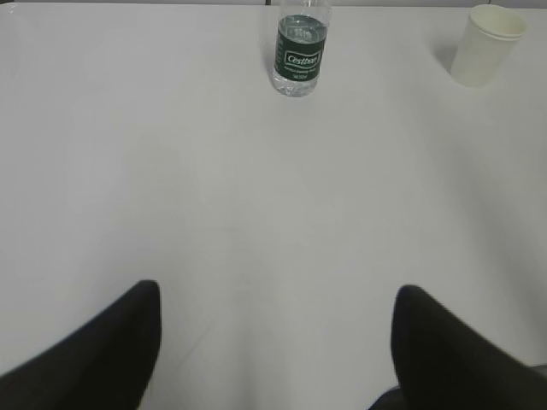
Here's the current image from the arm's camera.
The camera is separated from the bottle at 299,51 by 49 cm.
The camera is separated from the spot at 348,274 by 39 cm.
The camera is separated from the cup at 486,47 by 54 cm.
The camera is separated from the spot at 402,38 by 65 cm.
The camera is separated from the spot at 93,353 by 8 cm.
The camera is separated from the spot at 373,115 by 53 cm.
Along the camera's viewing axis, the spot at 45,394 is 7 cm out.
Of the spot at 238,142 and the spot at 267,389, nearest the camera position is the spot at 267,389.
